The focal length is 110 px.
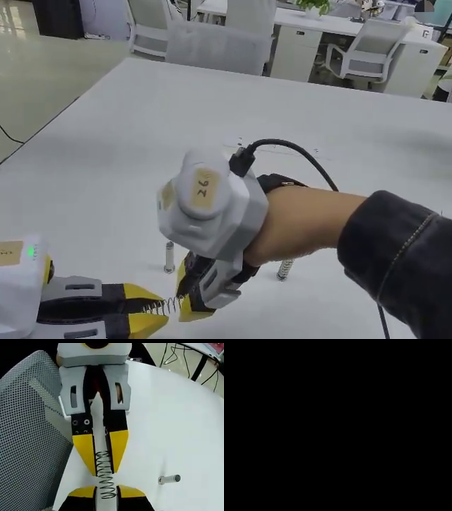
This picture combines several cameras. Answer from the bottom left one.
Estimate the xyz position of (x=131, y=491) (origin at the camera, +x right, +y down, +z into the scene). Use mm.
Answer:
(19, 57, 89)

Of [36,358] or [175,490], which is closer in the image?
[36,358]

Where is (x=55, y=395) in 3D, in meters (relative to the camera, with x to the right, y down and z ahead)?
(-0.105, -0.062, 0.190)

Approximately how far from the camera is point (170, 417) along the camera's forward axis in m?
0.254

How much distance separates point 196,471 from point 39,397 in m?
0.353

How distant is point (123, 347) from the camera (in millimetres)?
96

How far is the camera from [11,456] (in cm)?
12.1

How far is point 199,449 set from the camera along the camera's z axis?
213 millimetres

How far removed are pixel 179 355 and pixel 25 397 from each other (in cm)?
230.7

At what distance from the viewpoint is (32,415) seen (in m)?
0.156

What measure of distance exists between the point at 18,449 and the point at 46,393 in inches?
4.29

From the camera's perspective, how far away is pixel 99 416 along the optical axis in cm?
25.1

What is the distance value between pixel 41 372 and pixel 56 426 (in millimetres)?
112

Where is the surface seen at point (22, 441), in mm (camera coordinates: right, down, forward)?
(-146, 20, 142)

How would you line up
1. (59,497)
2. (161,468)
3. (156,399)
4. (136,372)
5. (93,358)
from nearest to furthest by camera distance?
(93,358), (59,497), (161,468), (156,399), (136,372)

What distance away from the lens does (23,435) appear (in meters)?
0.144

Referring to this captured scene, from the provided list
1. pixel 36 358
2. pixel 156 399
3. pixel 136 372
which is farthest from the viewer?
pixel 136 372

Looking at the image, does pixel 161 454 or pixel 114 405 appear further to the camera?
pixel 161 454

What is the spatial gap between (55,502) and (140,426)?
23.5cm

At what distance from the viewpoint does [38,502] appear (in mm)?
154

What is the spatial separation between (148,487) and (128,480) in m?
0.041

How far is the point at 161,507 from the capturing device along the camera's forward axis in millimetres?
157

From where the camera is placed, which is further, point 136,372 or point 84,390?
point 136,372
